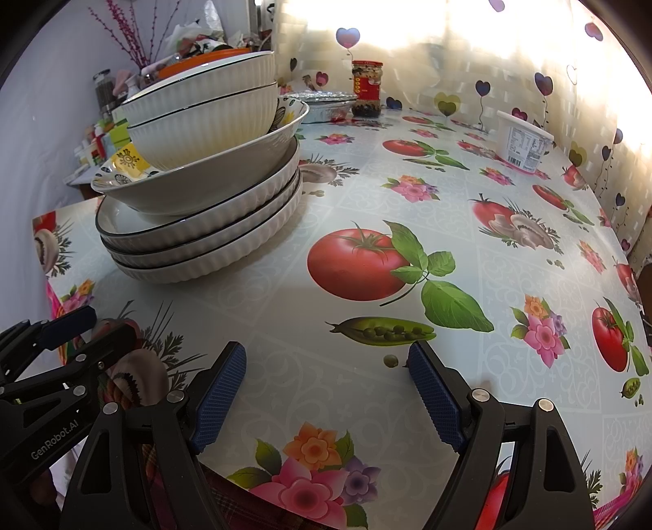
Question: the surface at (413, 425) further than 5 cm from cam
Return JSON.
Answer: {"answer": true}

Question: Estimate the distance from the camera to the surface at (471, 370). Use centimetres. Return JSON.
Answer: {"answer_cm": 11.0}

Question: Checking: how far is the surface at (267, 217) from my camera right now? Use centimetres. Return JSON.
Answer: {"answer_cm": 14.7}

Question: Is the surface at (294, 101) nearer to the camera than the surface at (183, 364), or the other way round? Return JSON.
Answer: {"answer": "surface at (183, 364)"}

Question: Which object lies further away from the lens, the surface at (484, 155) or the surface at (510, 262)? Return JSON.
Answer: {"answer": "surface at (484, 155)"}

